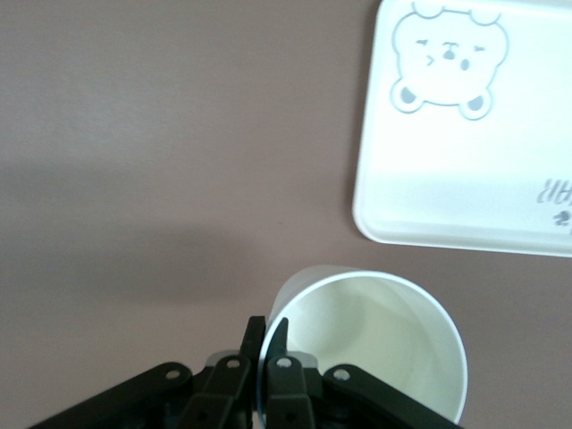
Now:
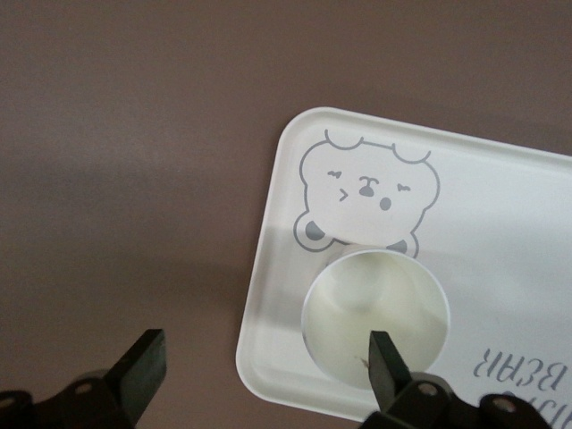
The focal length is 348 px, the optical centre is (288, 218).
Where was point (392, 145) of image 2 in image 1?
[469, 10]
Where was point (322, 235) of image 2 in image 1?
[414, 98]
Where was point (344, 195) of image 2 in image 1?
[431, 60]
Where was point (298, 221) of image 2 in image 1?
[394, 87]
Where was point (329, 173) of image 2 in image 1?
[417, 42]
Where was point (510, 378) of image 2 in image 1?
[565, 200]
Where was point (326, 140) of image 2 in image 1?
[413, 12]
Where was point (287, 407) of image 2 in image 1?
[394, 251]
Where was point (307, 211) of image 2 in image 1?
[400, 78]
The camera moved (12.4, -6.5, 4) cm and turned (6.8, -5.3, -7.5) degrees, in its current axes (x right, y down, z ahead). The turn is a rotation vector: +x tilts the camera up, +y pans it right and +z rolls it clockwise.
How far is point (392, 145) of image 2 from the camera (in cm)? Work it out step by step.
Same point in image 1: (469, 10)
Lens distortion: small
Without the rotation = (469, 10) rotated by (-6.8, 5.3, 7.5) degrees = (523, 79)
Parallax in x = 523 - 392 = 131 px
Pixels from centre = 523 - 288 = 235 px
Depth = (focal length * move right - pixels from centre * move ahead) / parallax = (348 * 12.4 - 235 * 4) / 131 = (4315.2 - 940) / 131 = 3375.2 / 131 = 25.8 cm
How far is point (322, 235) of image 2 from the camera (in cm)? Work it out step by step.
Same point in image 1: (414, 98)
Lens distortion: small
Without the rotation = (414, 98) rotated by (-6.8, 5.3, 7.5) degrees = (459, 158)
Parallax in x = 459 - 322 = 137 px
Pixels from centre = 459 - 288 = 171 px
Depth = (focal length * move right - pixels from centre * move ahead) / parallax = (348 * 12.4 - 171 * 4) / 137 = (4315.2 - 684) / 137 = 3631.2 / 137 = 26.5 cm
